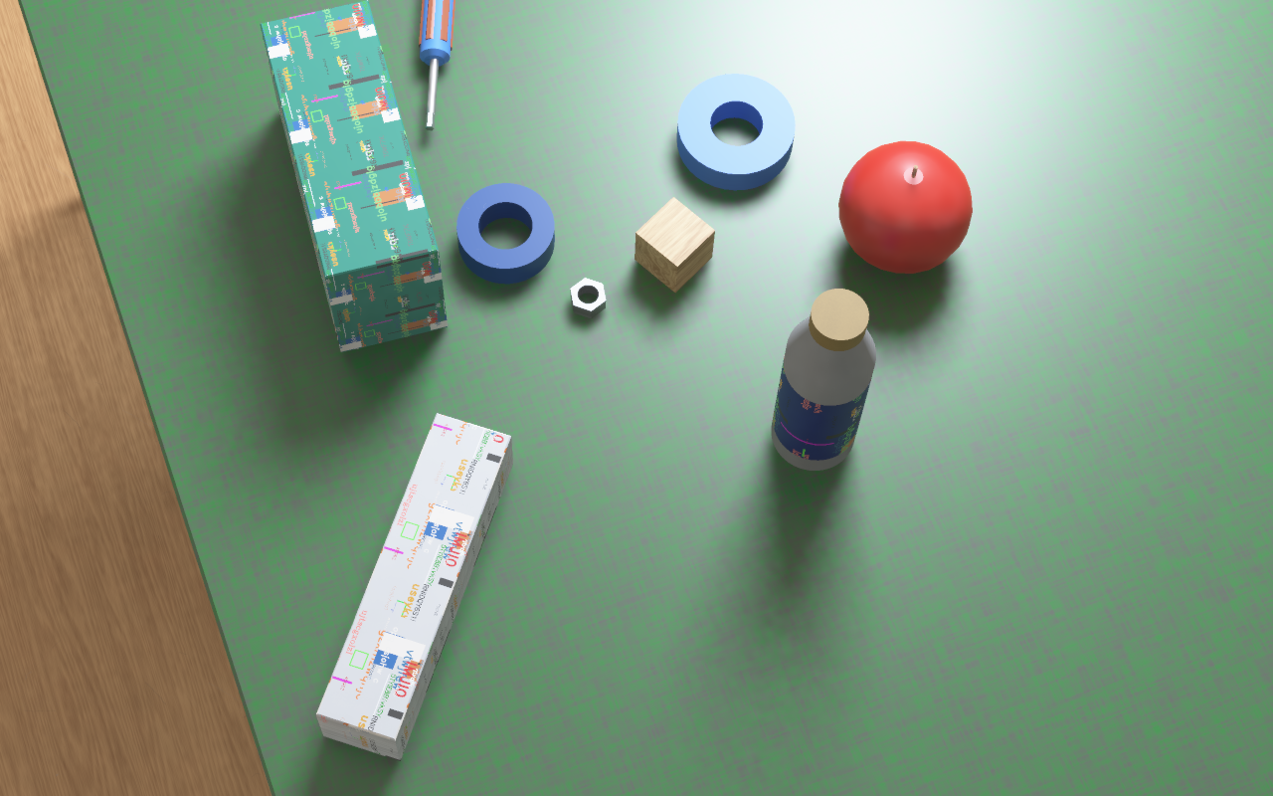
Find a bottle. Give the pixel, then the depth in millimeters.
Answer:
[823, 382], 1192 millimeters

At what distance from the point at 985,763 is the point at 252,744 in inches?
32.45

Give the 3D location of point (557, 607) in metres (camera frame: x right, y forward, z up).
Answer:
(-0.044, 1.252, -0.116)

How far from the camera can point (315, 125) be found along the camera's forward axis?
1.270m

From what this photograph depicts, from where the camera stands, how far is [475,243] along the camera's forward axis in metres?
1.326

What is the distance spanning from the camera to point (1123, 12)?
142.8 cm

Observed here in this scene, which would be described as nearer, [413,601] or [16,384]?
[413,601]

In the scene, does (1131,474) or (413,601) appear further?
(1131,474)

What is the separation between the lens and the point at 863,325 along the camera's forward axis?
1163mm

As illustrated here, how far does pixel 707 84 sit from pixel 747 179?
0.067 meters

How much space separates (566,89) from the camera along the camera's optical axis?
1.395m

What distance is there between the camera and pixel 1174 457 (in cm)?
129.9

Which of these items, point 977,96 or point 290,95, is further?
point 977,96

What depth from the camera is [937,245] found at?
1297 millimetres

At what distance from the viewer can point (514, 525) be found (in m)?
1.272

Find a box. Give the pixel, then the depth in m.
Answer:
[416,588], 1.212 m

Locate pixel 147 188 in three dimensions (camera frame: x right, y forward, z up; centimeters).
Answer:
(-29.4, 135.8, 12.6)

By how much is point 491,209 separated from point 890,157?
237 millimetres

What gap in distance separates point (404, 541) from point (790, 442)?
223 millimetres
